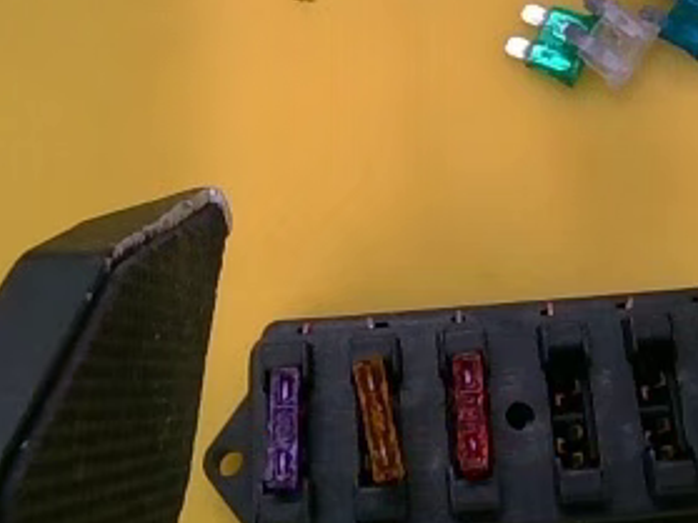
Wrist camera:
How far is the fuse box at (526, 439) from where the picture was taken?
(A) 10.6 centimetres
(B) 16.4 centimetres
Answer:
B
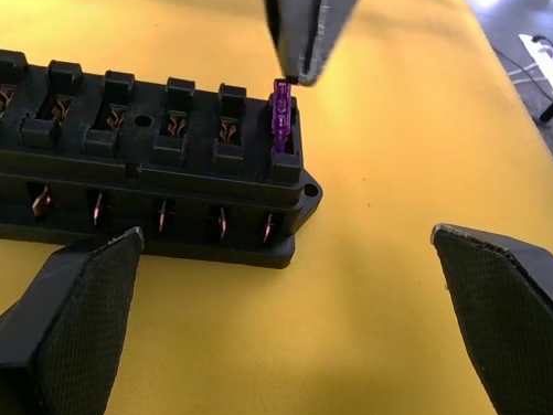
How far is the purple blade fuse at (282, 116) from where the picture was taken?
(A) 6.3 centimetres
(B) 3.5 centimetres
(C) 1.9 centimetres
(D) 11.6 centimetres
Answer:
D
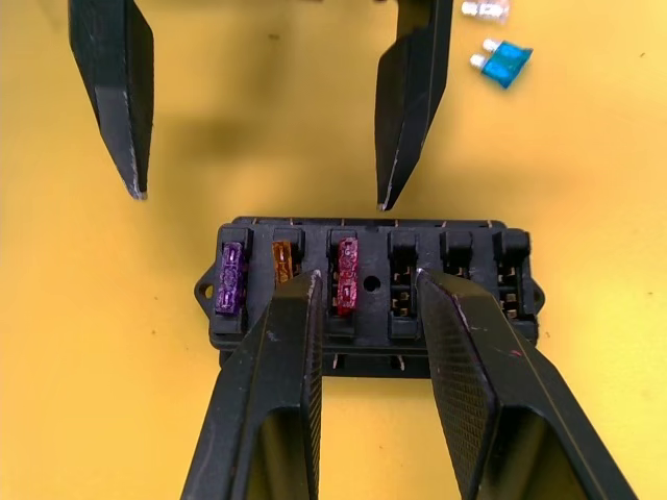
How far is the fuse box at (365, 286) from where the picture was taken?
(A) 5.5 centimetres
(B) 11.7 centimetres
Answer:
B
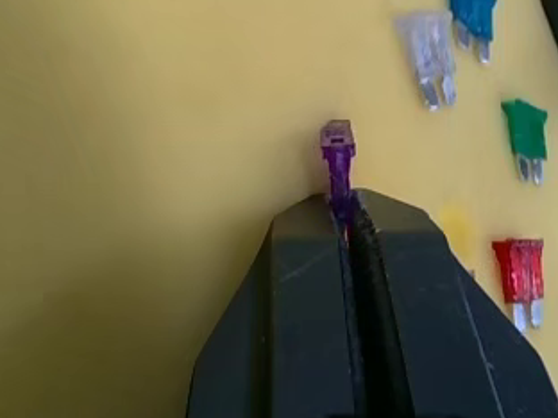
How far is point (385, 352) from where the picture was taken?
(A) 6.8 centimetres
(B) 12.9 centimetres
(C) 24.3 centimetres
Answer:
A
